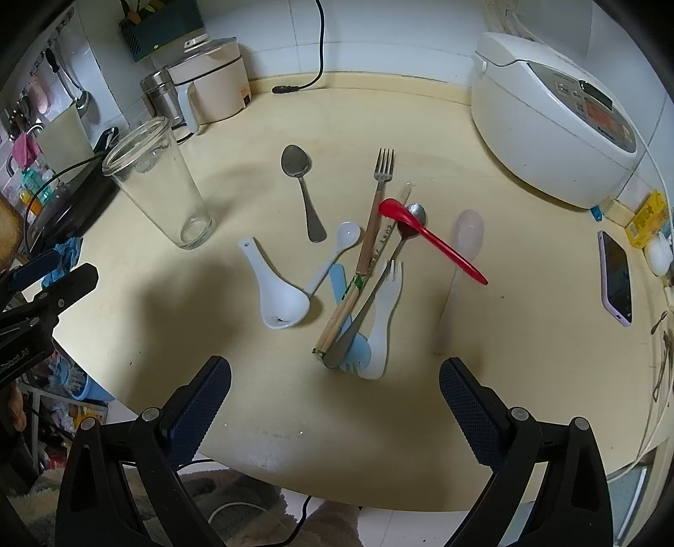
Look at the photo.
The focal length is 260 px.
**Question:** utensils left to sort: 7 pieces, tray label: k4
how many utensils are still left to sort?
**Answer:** 7 pieces

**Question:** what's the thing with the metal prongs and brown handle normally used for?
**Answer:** picking up and eating food

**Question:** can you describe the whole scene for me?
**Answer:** a pale countertop has a bunch of spoons, forks and other utensils scattered and piled in the middle. around them are a clear tumbler, a white kitchen appliance, a phone and a few other items against a tiled wall. black gripper jaws poke in from the bottom edge.

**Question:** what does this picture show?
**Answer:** it's a wide-angle view of a kitchen counter with assorted cutlery lying in the middle and black grippers in the foreground.

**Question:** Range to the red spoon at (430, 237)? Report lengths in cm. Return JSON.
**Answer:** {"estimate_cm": 26}

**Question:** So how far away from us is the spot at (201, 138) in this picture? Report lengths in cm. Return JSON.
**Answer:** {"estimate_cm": 44}

